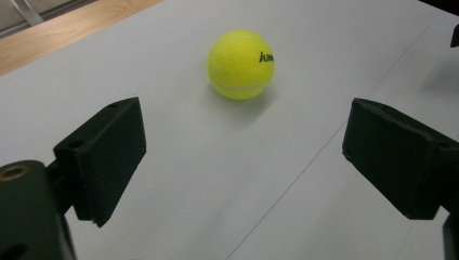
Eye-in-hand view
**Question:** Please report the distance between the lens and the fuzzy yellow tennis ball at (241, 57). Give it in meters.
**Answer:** I'd estimate 0.201 meters.

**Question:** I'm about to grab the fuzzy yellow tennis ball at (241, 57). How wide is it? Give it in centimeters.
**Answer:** Just about 6.2 centimeters.

